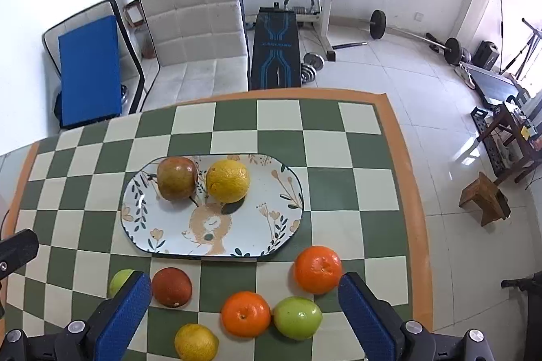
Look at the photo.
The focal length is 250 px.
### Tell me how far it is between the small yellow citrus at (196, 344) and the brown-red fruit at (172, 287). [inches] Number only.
3.1

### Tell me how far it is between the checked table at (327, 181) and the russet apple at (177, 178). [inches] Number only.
9.1

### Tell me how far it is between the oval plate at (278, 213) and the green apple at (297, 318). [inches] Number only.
6.0

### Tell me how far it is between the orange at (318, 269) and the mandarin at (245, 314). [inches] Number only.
4.1

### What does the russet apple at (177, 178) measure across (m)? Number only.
0.058

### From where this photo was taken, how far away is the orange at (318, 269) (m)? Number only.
0.294

